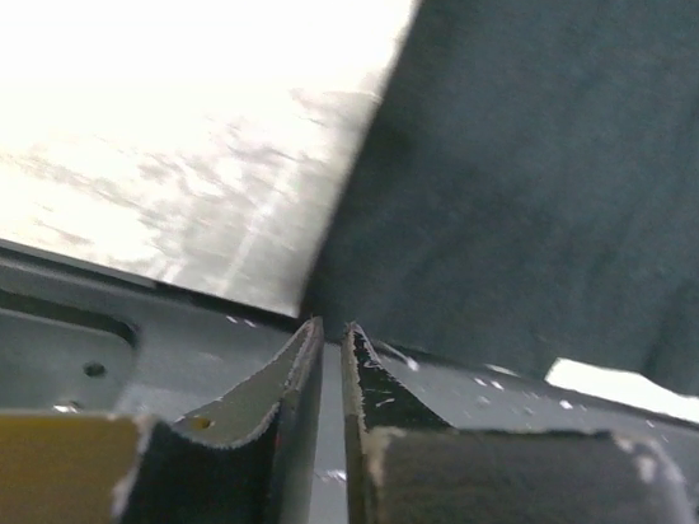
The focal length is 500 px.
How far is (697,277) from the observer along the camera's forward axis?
0.792ft

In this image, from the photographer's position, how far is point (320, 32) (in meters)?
0.140

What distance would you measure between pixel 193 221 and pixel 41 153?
1.72 inches

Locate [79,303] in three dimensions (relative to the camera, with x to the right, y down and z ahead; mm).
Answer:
(-84, 13, 155)

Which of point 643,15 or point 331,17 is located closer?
point 331,17

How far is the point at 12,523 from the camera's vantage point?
0.030 m

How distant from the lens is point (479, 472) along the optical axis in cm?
3.1

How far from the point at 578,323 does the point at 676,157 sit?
8.2cm

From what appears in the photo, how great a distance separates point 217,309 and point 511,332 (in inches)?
5.03

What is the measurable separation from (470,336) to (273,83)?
0.131 meters

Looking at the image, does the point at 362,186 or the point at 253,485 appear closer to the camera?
the point at 253,485

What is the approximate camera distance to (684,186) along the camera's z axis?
209 millimetres

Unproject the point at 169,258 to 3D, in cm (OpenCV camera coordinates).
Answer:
(-5.7, -0.1, 15.8)

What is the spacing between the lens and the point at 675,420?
304mm

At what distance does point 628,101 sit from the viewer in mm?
180

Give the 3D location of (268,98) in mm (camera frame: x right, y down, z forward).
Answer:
(-23, -47, 144)

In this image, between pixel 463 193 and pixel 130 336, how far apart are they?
124mm

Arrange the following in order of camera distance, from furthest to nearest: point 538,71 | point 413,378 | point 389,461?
point 413,378, point 538,71, point 389,461

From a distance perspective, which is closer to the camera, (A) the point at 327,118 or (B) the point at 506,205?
(A) the point at 327,118

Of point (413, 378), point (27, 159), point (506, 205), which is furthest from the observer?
point (413, 378)

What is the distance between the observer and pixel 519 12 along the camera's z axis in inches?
6.02

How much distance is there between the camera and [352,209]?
0.168 metres

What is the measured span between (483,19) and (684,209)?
134 mm
